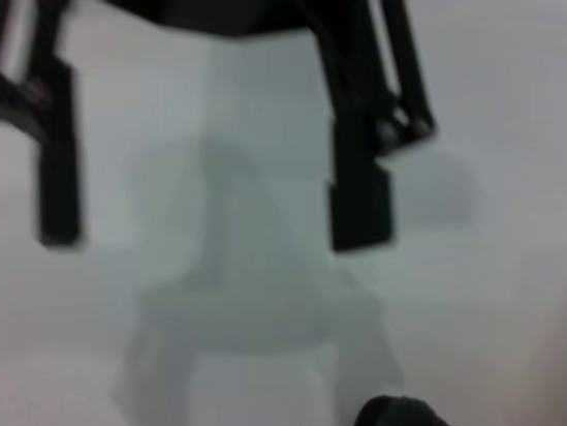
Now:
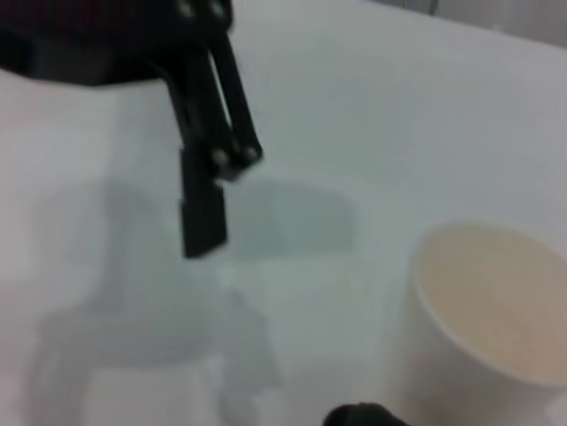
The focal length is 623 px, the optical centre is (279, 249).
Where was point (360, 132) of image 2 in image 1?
[478, 89]
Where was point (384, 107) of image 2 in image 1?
[503, 59]
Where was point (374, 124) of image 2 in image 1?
[492, 79]
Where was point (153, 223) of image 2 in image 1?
[254, 189]
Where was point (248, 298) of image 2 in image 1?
[360, 279]
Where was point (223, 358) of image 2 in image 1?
[335, 347]
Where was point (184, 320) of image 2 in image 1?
[291, 301]
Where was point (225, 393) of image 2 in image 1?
[339, 389]
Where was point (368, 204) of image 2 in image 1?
[489, 173]
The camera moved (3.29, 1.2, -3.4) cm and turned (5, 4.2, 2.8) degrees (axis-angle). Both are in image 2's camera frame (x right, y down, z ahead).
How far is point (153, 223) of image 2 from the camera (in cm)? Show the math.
In image 1: (254, 189)
Lens distortion: small
Corrected for the turn = (254, 189) rotated by (-5, -4.2, -2.8) degrees = (207, 246)
Parallax in x = 207 - 153 = 54 px
Pixels from centre = 207 - 279 = -72 px
Depth = (focal length * move right - pixels from centre * move ahead) / parallax = (623 * 3.29 - (-72) * (-3.4)) / 54 = (2049.67 - 244.8) / 54 = 1804.87 / 54 = 33.4 cm
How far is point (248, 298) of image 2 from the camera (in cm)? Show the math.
In image 1: (360, 279)
Lens distortion: small
Corrected for the turn = (360, 279) rotated by (-5, -4.2, -2.8) degrees = (317, 331)
Parallax in x = 317 - 248 = 69 px
Pixels from centre = 317 - 279 = 38 px
Depth = (focal length * move right - pixels from centre * move ahead) / parallax = (623 * 3.29 - 38 * (-3.4)) / 69 = (2049.67 - (-129.2)) / 69 = 2178.87 / 69 = 31.6 cm
